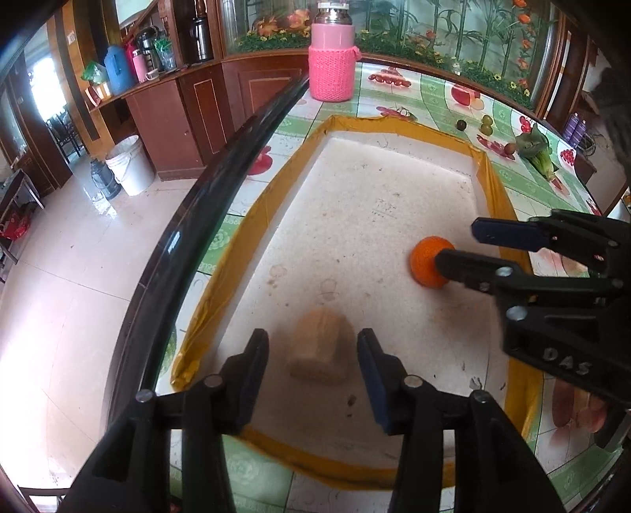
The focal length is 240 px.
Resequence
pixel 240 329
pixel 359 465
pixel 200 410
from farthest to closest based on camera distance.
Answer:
pixel 240 329 → pixel 359 465 → pixel 200 410

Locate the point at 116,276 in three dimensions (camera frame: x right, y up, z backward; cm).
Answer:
(-108.3, -2.7, -102.8)

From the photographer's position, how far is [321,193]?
0.21m

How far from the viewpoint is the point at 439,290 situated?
0.522 ft

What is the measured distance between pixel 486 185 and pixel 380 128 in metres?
0.13

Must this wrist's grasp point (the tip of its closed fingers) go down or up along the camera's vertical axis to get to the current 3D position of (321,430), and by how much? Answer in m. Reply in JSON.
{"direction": "down", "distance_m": 0.054}

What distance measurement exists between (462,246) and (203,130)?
4.682 feet

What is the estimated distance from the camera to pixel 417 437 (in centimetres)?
5.1

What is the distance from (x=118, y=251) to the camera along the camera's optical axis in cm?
111.6

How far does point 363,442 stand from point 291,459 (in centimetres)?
5.2

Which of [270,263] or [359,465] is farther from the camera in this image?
[270,263]

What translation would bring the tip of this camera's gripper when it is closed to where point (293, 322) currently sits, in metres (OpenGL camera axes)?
(-0.011, 0.004, -0.018)

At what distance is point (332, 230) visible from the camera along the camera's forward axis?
0.18 m

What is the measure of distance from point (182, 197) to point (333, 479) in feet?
5.11

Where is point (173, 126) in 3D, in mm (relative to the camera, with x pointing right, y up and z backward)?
(-782, 825, -1027)

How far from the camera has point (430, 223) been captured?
192 mm

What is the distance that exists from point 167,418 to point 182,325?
9.4 centimetres

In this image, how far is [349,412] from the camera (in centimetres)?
12.0

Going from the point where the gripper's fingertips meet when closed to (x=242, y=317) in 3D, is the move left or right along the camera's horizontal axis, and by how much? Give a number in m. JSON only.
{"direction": "left", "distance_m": 0.044}

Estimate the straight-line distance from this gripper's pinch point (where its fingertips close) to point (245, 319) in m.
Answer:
0.04

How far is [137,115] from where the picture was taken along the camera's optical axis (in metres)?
0.92

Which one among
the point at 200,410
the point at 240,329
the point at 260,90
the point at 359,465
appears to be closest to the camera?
the point at 200,410

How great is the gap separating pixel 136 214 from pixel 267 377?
5.437ft

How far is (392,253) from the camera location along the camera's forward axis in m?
0.18

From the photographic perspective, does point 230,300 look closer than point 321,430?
No

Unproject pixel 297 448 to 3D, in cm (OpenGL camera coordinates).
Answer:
(-0.8, -9.8, -10.9)

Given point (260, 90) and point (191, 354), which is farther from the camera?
point (260, 90)
